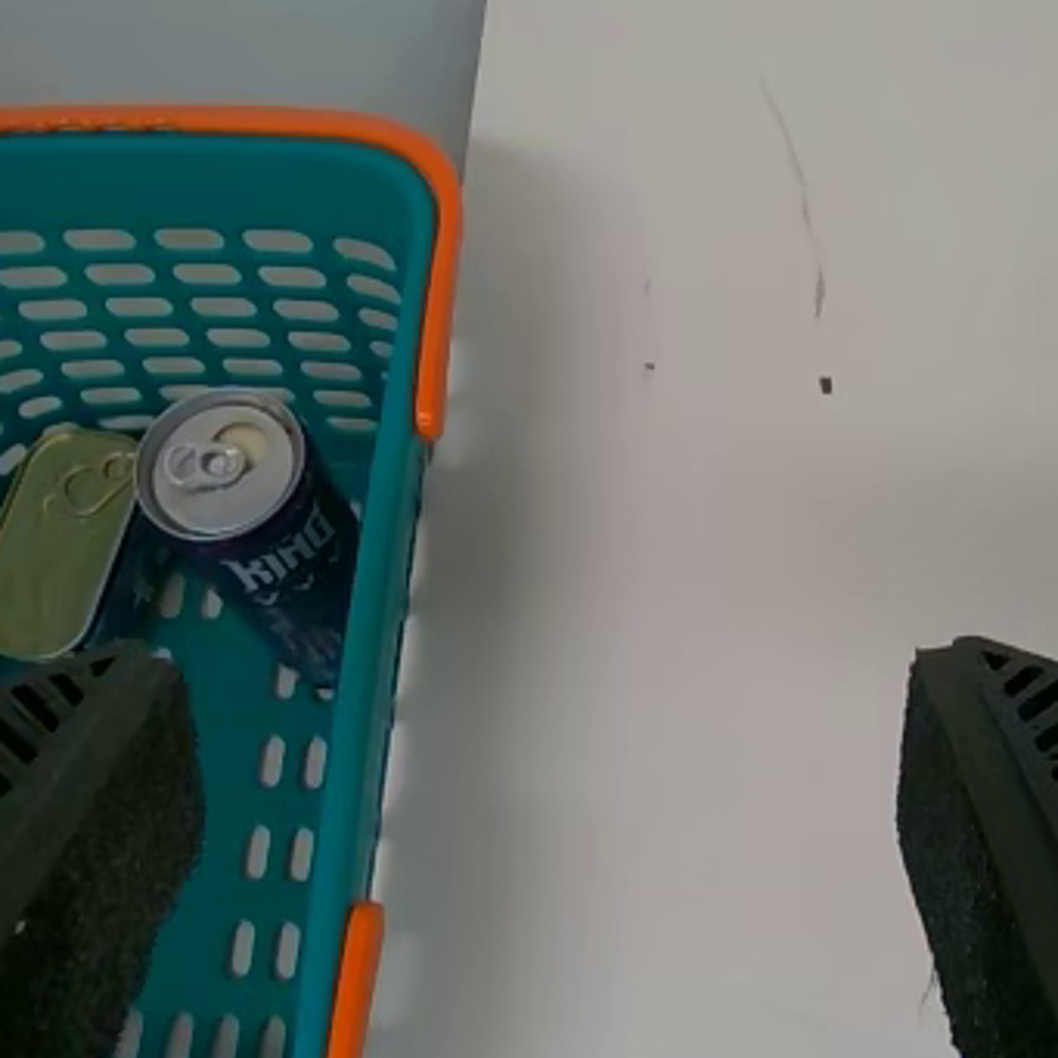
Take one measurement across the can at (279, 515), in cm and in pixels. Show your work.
Real size ≈ 5.0 cm
Edge pixels: (213, 581), (323, 472)
Size in the image = √((323 − 213)² + (581 − 472)²) = 155 px
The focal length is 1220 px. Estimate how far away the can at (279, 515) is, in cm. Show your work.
Distance from the camera = focal length × real size / size in the image = 1220 × 5.0 / 155 = 39.4 cm
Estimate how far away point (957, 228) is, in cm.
41.7
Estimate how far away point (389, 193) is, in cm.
38.5
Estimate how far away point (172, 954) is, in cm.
47.1
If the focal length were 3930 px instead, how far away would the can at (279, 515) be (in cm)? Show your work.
Distance from the camera = focal length × real size / size in the image = 3930 × 5.0 / 155 = 126.8 cm
